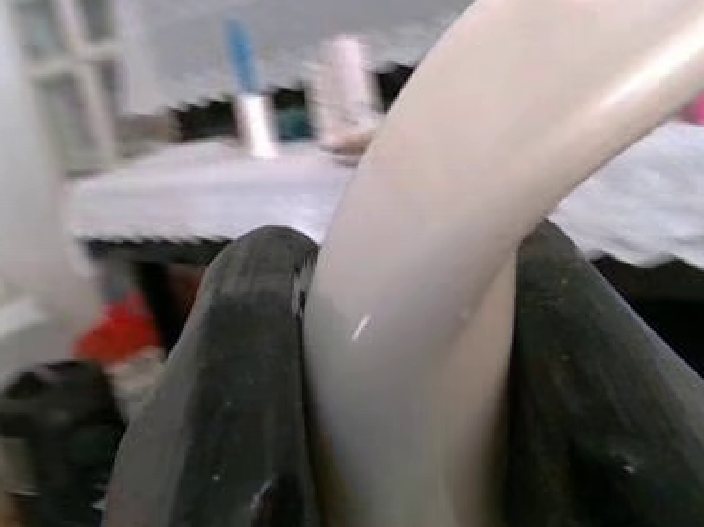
Looking at this photo, is point (222, 267) farther from the camera than point (524, 354)?
yes
Looking at this photo, is point (375, 81) farther from the camera than point (315, 323)?
yes
If I'm looking through this camera, how far away is point (373, 289)?
6.1 cm
What is the direct line distance between point (524, 354) and point (257, 313)?
2.4 cm
